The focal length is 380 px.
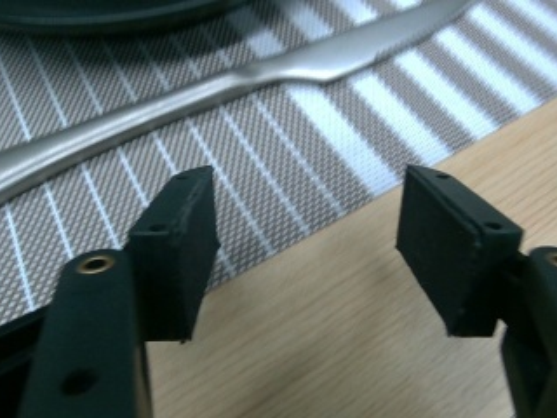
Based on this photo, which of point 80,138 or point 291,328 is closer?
point 291,328

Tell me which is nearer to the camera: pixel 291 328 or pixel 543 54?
pixel 291 328

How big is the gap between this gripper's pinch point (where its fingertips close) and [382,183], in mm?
31

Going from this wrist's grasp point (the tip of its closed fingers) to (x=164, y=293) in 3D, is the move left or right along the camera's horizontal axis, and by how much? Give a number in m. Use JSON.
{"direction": "left", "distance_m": 0.030}

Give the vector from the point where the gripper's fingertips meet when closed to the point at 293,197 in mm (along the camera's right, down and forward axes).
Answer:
(-3, 1, 13)

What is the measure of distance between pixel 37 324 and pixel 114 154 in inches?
2.90

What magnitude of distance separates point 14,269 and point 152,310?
0.206 ft

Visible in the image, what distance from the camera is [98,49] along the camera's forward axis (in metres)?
0.151

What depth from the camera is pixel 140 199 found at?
12.1 cm

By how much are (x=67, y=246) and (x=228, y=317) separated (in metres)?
0.054

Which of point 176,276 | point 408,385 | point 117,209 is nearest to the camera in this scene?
point 176,276

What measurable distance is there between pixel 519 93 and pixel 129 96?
146 mm

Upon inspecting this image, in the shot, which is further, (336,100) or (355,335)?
(336,100)

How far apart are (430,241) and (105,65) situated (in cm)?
13.5

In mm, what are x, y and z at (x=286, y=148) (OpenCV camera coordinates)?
(3, -20, 129)

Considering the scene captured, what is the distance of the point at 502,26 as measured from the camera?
0.157m

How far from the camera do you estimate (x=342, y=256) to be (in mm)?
112

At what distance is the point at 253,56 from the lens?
149 millimetres

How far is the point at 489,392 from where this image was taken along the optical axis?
0.095m

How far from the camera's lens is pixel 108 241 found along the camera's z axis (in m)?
0.115

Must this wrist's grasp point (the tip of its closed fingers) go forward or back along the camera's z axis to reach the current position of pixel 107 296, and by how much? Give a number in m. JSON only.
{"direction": "back", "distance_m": 0.047}

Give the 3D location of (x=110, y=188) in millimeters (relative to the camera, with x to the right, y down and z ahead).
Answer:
(-54, -6, 122)

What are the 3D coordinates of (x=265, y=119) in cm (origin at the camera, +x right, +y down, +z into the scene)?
(-0.5, -3.2, 13.5)

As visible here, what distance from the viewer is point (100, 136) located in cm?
12.7

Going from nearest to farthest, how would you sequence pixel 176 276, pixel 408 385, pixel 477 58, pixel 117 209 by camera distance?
1. pixel 176 276
2. pixel 408 385
3. pixel 117 209
4. pixel 477 58

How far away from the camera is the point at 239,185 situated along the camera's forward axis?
0.403 feet

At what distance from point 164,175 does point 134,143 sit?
0.017 meters
